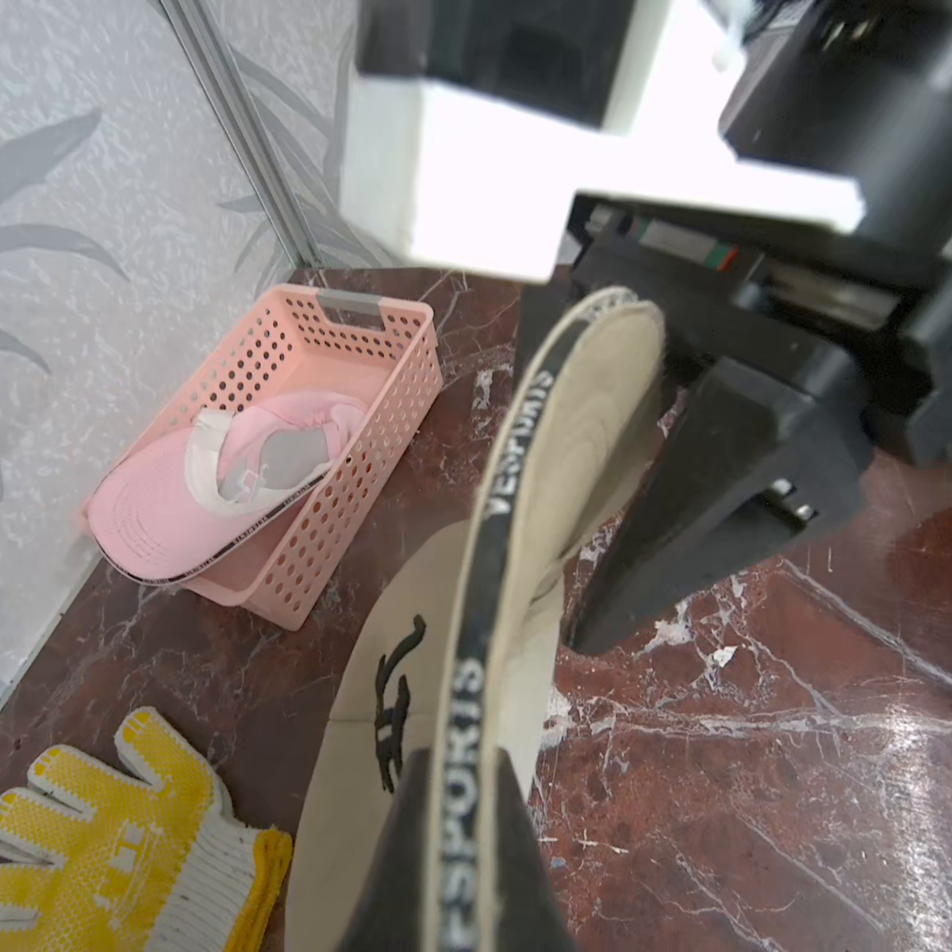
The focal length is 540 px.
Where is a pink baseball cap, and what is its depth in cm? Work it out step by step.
Location: (203, 487)
Edges: (104, 553), (345, 397)
Size in pixels = √((345 − 104)² + (553 − 397)²) = 287 px
True size ≈ 24.6 cm
Distance from the camera = focal length × true size ÷ size in pixels = 540 × 24.6 ÷ 287 = 46.3 cm
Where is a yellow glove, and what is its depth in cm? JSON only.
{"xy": [140, 870], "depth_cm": 34.5}
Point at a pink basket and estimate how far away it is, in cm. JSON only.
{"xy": [314, 339], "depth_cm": 59.7}
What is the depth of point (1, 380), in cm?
47.1
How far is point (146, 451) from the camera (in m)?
0.45
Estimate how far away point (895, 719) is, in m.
0.31
